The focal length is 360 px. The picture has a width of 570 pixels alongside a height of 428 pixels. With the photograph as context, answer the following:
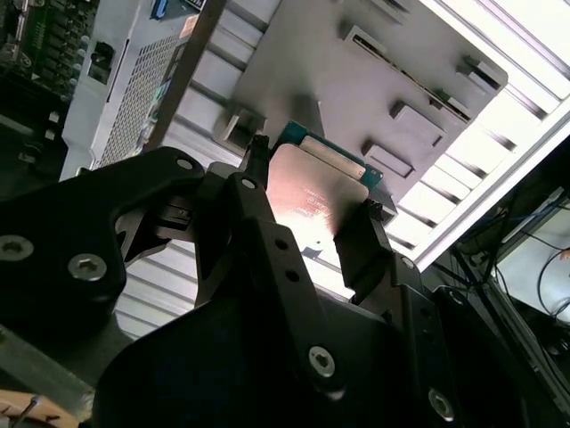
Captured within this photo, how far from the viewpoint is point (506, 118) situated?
0.359m

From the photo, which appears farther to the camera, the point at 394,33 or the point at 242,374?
the point at 394,33

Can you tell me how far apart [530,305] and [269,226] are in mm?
1805

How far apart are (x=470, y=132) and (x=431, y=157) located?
47 millimetres

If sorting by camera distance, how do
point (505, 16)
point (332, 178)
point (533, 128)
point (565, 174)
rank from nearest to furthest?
point (332, 178), point (505, 16), point (533, 128), point (565, 174)

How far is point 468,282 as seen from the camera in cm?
117.9

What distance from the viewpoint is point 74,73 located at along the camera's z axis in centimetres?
31.9

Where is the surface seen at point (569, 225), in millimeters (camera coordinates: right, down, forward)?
(1031, 46, 1259)

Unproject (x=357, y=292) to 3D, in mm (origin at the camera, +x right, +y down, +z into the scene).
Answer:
(27, 29, 127)

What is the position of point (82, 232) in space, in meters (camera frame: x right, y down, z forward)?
(-0.040, 0.004, 0.070)

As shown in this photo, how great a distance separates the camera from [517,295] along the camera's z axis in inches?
57.67

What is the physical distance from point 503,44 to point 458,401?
1.176ft

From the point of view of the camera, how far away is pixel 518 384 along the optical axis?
83mm

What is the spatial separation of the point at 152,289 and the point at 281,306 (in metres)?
0.475

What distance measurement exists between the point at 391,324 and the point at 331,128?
0.965 feet

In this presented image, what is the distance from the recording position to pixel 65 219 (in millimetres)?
70

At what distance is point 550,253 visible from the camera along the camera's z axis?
1.333 metres

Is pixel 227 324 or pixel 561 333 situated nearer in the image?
pixel 227 324

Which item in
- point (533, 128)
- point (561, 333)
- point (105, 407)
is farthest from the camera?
point (561, 333)

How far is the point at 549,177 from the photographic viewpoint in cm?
111.0

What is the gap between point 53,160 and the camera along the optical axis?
1.093 feet

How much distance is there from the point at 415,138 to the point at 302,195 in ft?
0.863

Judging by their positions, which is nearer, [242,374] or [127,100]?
[242,374]
